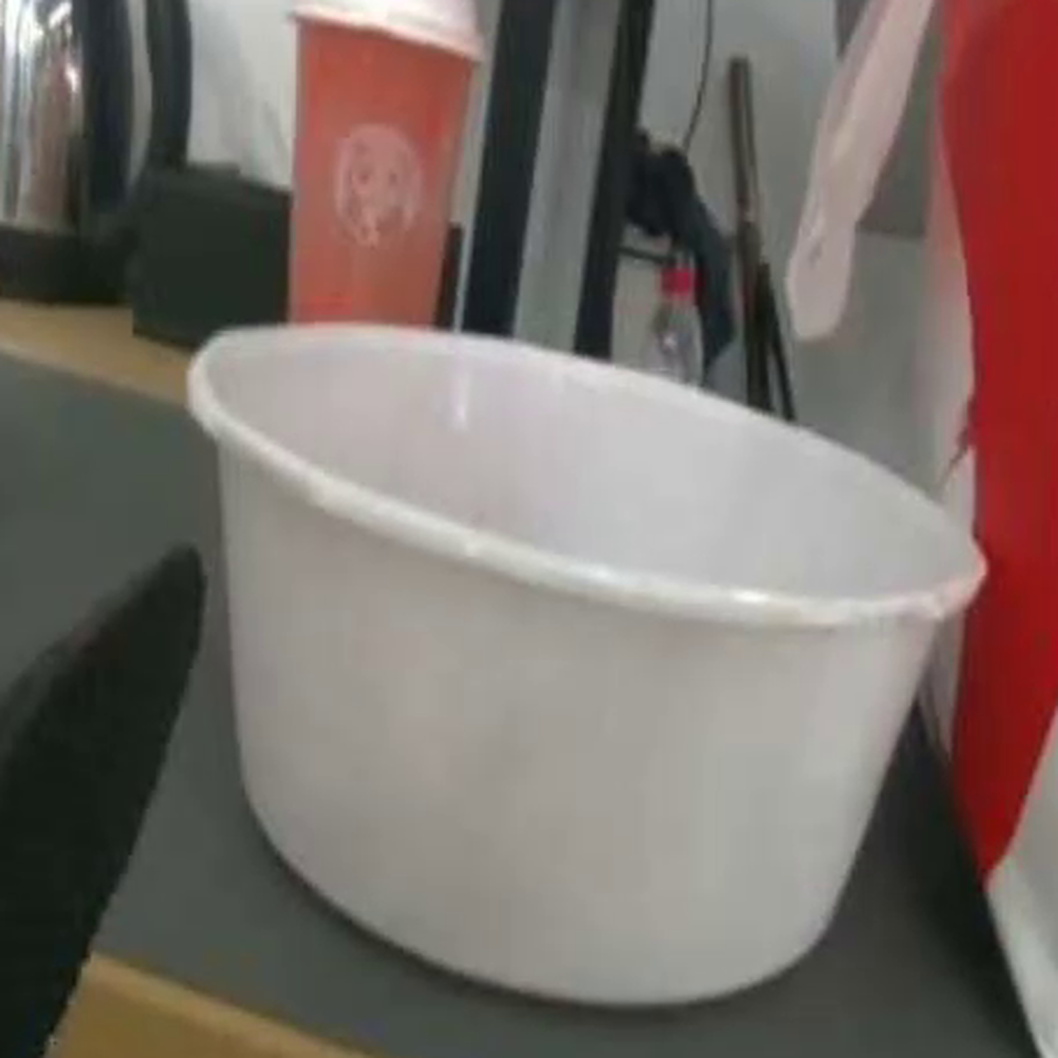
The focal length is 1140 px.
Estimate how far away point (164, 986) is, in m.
0.26
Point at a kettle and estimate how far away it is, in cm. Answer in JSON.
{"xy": [26, 89], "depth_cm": 80.4}
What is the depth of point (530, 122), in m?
1.00
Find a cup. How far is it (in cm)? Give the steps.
Location: (385, 36)
Opposite edges: (297, 105), (465, 108)
Size in pixels = sqrt((465 - 297)^2 + (108 - 105)^2) = 168 px
Actual size: about 7.3 cm
Depth = focal length * actual size / size in pixels = 1140 * 7.3 / 168 = 49.5 cm
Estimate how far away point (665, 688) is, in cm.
24.5
